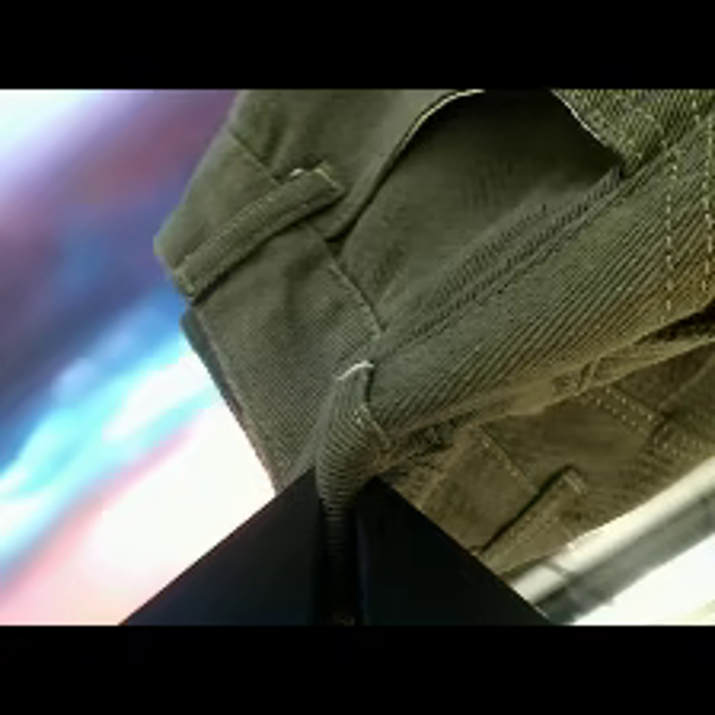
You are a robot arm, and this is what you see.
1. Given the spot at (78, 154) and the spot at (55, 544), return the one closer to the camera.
spot at (78, 154)
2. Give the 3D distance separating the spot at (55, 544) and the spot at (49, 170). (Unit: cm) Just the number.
15.7
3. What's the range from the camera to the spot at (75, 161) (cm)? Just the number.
28.5
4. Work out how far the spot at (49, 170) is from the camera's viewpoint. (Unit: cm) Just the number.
28.6
